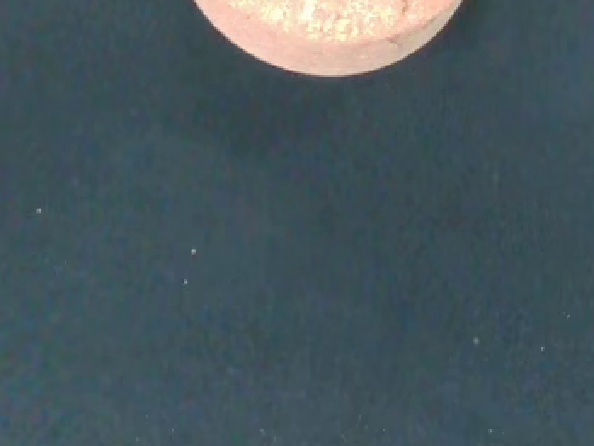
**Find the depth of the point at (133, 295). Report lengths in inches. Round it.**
10in.

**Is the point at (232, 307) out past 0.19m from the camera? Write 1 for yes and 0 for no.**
1

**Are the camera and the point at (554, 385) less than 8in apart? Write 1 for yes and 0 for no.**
0

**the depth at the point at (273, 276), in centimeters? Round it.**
26cm.

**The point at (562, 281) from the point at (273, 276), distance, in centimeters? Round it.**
7cm.

